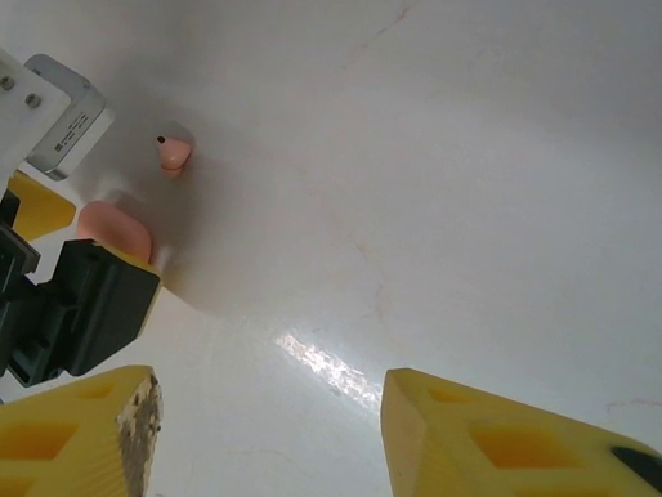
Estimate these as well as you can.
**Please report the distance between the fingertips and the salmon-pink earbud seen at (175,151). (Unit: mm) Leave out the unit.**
195

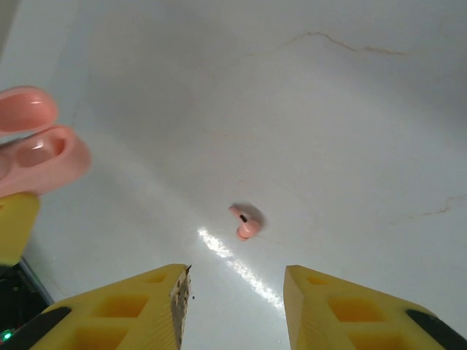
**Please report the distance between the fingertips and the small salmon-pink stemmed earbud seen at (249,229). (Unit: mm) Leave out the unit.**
139

